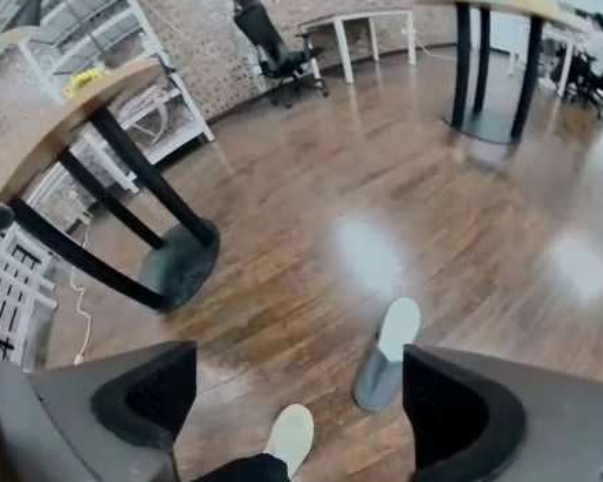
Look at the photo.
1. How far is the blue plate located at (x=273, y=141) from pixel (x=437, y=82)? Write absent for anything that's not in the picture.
absent
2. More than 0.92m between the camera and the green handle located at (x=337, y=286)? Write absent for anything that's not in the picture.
absent
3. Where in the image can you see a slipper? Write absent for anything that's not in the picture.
(x=389, y=355)
